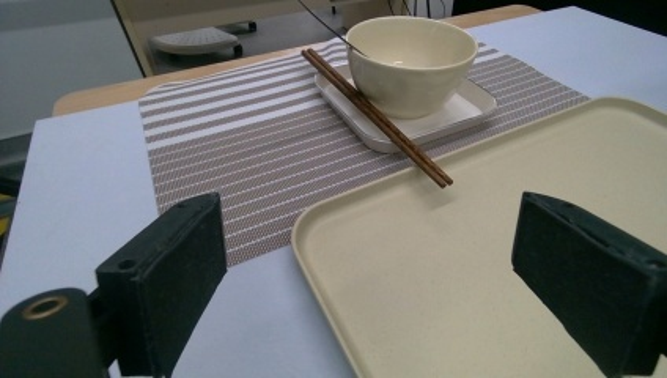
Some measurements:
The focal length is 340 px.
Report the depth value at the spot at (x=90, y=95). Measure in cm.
42.0 cm or so.
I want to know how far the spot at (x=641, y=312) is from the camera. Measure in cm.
6.1 cm or so.
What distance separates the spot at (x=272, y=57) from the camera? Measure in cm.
Close to 48.5 cm.
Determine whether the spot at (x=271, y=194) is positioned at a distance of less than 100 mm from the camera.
No.
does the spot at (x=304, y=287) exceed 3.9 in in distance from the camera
Yes.
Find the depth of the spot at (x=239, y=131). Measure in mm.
Roughly 329 mm.
